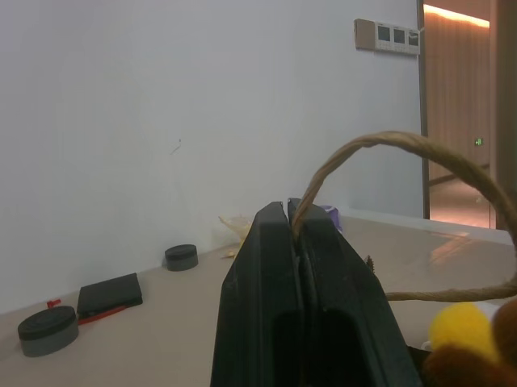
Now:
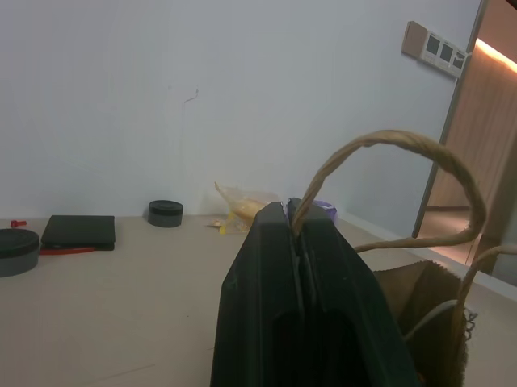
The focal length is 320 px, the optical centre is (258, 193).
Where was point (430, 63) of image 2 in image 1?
[387, 49]
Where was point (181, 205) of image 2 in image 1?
[193, 246]
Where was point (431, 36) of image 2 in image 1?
[380, 26]
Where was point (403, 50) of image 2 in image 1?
[357, 46]
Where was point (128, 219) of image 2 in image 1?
[149, 272]
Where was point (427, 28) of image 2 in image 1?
[373, 20]
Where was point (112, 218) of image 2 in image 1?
[135, 274]
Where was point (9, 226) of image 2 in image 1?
[46, 307]
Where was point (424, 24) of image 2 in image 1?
[369, 18]
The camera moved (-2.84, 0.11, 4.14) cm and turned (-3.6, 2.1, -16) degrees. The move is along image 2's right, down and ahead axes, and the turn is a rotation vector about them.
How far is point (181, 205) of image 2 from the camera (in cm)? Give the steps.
In image 1: (193, 246)
Lens distortion: small
Corrected for the turn = (193, 246) rotated by (3.6, -2.1, 16) degrees = (172, 205)
Parallax in x = 172 - 181 = -9 px, too small to triangulate
Depth ≈ 64.6 cm
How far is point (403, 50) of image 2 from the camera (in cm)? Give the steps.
In image 1: (357, 46)
Lens distortion: small
Corrected for the turn = (357, 46) rotated by (3.6, -2.1, 16) degrees = (387, 56)
Parallax in x = 387 - 403 = -16 px
Pixels from centre = 387 - 258 = 129 px
Depth = (focal length * move right - pixels from centre * move ahead) / parallax = (320 * (-2.84) - 129 * 4.14) / (-16) = (-908.8 - 534.06) / (-16) = -1442.86 / (-16) = 90.2 cm
